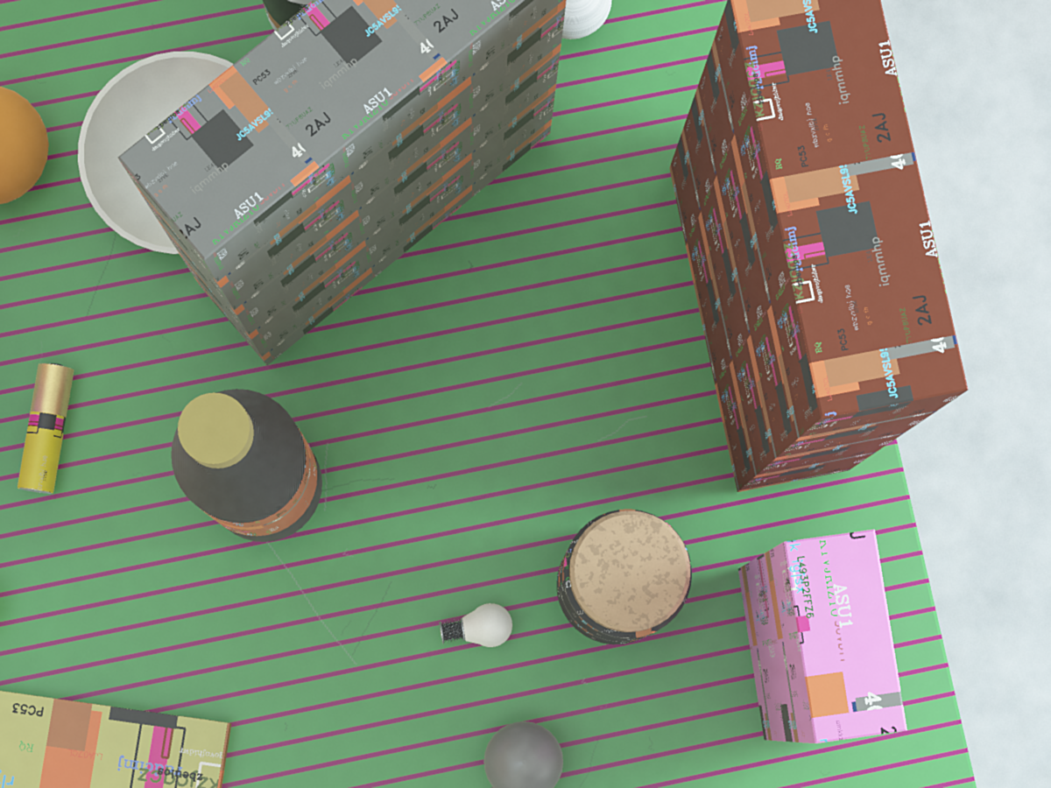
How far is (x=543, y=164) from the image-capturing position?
4.016 feet

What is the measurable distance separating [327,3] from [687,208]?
0.978 feet

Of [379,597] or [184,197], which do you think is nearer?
[184,197]

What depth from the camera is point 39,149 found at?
46.48 inches

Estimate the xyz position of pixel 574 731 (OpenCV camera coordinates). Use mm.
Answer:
(25, 173, 1183)

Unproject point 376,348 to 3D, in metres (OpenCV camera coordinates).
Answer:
(-0.078, -0.024, 1.208)

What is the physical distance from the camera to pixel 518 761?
1.141 meters

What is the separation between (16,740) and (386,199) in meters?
0.340

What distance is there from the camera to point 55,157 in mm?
1219

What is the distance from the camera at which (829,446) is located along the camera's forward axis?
41.01 inches

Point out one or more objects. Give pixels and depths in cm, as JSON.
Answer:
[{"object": "bottle", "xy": [246, 464], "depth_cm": 100.3}]

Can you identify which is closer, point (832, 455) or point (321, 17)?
point (321, 17)

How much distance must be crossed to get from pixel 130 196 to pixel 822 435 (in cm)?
42.2

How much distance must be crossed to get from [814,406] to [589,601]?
196 millimetres

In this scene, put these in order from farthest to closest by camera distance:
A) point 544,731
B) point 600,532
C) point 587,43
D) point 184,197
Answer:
1. point 587,43
2. point 544,731
3. point 600,532
4. point 184,197

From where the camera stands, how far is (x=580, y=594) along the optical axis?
1.069m

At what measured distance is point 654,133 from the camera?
4.027 feet

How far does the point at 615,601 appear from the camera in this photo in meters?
1.068
